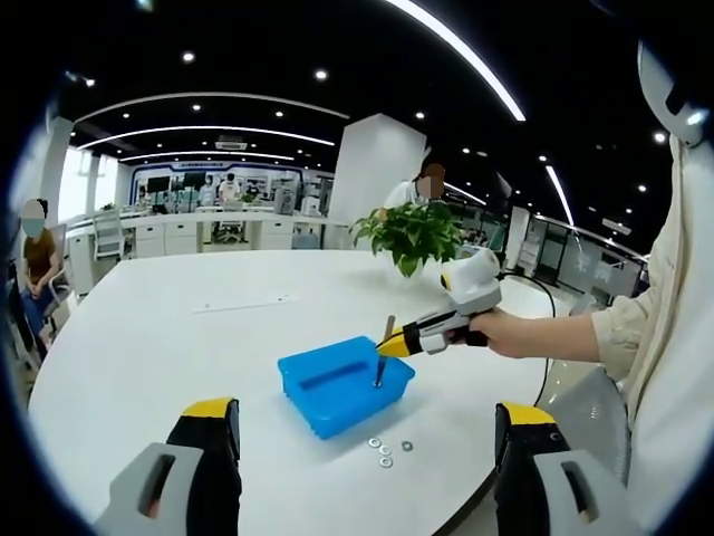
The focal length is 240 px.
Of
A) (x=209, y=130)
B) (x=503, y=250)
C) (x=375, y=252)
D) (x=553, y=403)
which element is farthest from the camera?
(x=209, y=130)

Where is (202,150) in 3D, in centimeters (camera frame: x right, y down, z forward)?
(-386.5, -320.0, 367.1)

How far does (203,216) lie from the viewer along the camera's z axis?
2113 mm

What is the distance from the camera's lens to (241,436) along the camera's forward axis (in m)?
0.214

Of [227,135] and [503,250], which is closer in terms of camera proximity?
[503,250]

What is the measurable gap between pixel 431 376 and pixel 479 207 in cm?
501.2

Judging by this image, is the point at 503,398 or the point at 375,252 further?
the point at 375,252

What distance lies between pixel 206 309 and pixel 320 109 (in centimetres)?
386.7

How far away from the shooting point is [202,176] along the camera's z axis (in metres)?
3.520

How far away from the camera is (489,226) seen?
4.330 m

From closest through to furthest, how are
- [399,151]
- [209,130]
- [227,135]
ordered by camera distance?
[399,151]
[209,130]
[227,135]

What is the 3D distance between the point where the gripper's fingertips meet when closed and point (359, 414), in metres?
0.187

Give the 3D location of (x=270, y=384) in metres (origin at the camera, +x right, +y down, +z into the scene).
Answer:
(-0.151, 0.145, 0.313)

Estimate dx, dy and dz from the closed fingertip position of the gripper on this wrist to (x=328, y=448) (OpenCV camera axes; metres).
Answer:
(-0.054, 0.133, 0.118)

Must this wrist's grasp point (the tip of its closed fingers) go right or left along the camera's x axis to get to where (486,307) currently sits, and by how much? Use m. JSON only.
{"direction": "right", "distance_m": 0.143}

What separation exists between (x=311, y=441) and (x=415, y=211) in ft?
2.389

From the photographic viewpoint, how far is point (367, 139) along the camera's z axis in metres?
2.759

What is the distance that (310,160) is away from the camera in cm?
504.8

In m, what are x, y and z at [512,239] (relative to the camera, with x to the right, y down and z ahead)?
(3.376, -1.174, 4.762)

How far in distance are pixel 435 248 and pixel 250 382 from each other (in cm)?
65.2

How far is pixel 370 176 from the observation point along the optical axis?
2805 mm

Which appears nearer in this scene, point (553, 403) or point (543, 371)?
point (553, 403)

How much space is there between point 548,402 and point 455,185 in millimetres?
5164

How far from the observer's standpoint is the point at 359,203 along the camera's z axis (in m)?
2.935

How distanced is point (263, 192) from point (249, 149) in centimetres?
120.0

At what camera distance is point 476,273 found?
26.5cm

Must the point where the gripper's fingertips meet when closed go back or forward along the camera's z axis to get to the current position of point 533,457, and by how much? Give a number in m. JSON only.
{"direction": "back", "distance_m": 0.067}
